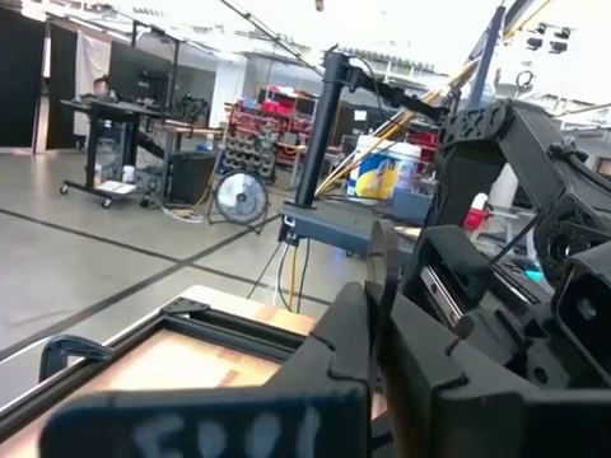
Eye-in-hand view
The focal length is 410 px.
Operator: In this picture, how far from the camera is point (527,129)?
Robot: approximately 1.1ft
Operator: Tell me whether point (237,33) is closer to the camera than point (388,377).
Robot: no
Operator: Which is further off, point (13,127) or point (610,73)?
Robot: point (13,127)
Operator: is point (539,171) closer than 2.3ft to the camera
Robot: yes
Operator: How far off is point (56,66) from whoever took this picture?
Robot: approximately 15.9ft
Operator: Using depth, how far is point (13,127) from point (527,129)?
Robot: approximately 18.6ft
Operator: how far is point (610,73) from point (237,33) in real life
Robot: approximately 13.2ft
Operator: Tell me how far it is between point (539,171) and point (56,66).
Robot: approximately 18.7ft
